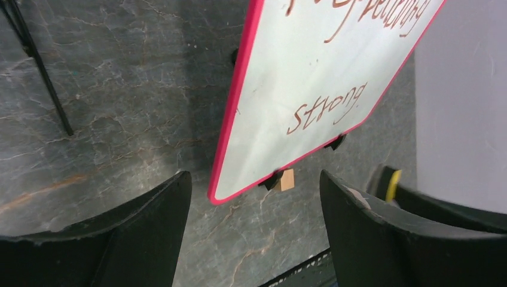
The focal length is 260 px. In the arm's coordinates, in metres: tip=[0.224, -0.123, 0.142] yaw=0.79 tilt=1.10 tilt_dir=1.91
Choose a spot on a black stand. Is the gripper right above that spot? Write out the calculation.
Black stand: at (16, 22)
Where the gripper would land: (166, 168)
Error right in the picture ≈ -0.108 m
Error up in the picture ≈ 0.105 m
Picture right, in the arm's axes = (cos(yaw), sin(yaw)) = (cos(0.79), sin(0.79)) = (0.704, 0.710)
Picture up, in the arm's axes = (-sin(yaw), cos(yaw)) = (-0.710, 0.704)
Move = error right * picture right + error up * picture up = -0.108 * (0.704, 0.710) + 0.105 * (-0.710, 0.704) = (-0.151, -0.003) m
New position = tip + move = (0.224, -0.123) + (-0.151, -0.003) = (0.073, -0.126) m
Distance to move = sqrt((-0.151)^2 + (-0.003)^2) = 0.151 m
Lined up (within 0.02 m)? 0.151 >= 0.02, so no
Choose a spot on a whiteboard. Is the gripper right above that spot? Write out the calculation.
Whiteboard: at (326, 49)
Where the gripper would land: (166, 168)
Error right in the picture ≈ 0.080 m
Error up in the picture ≈ 0.098 m
Picture right, in the arm's axes = (cos(yaw), sin(yaw)) = (cos(0.79), sin(0.79)) = (0.704, 0.710)
Picture up, in the arm's axes = (-sin(yaw), cos(yaw)) = (-0.710, 0.704)
Move = error right * picture right + error up * picture up = 0.080 * (0.704, 0.710) + 0.098 * (-0.710, 0.704) = (-0.013, 0.126) m
New position = tip + move = (0.224, -0.123) + (-0.013, 0.126) = (0.211, 0.003) m
Distance to move = sqrt((-0.013)^2 + 0.126^2) = 0.127 m
Lined up (within 0.02 m)? 0.127 >= 0.02, so no
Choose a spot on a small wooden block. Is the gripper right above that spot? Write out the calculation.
Small wooden block: at (286, 185)
Where the gripper would land: (166, 168)
Error right in the picture ≈ 0.146 m
Error up in the picture ≈ -0.025 m
Picture right, in the arm's axes = (cos(yaw), sin(yaw)) = (cos(0.79), sin(0.79)) = (0.704, 0.710)
Picture up, in the arm's axes = (-sin(yaw), cos(yaw)) = (-0.710, 0.704)
Move = error right * picture right + error up * picture up = 0.146 * (0.704, 0.710) + (-0.025) * (-0.710, 0.704) = (0.121, 0.086) m
New position = tip + move = (0.224, -0.123) + (0.121, 0.086) = (0.345, -0.037) m
Distance to move = sqrt(0.121^2 + 0.086^2) = 0.148 m
Lined up (within 0.02 m)? 0.148 >= 0.02, so no
